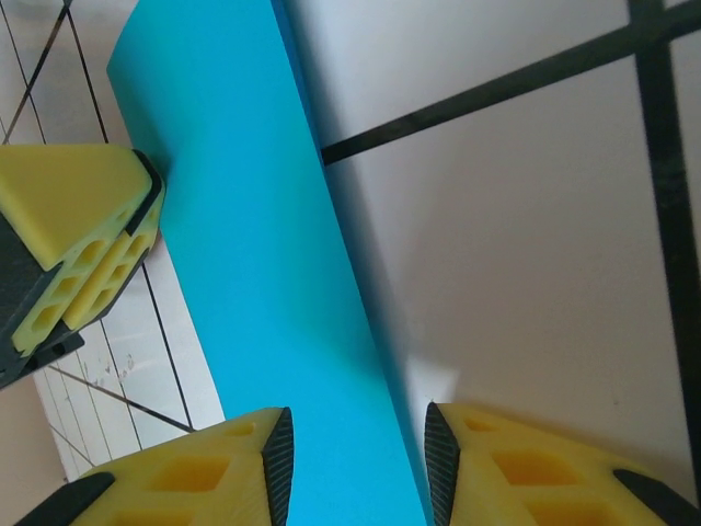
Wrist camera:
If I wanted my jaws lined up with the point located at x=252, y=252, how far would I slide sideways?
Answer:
left: 31 mm
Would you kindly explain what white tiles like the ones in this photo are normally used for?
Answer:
Tiles like these are normally used to cover surfaces such as floors, walls or counters.
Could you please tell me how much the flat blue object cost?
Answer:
I'm sorry, but I can't tell its price from the photo.
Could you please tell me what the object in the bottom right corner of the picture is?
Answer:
It is a yellow gripper finger with black parts.
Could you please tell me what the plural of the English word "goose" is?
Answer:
The plural of "goose" is "geese".
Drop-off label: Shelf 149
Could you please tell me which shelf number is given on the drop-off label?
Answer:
The drop-off label gives shelf number 149.
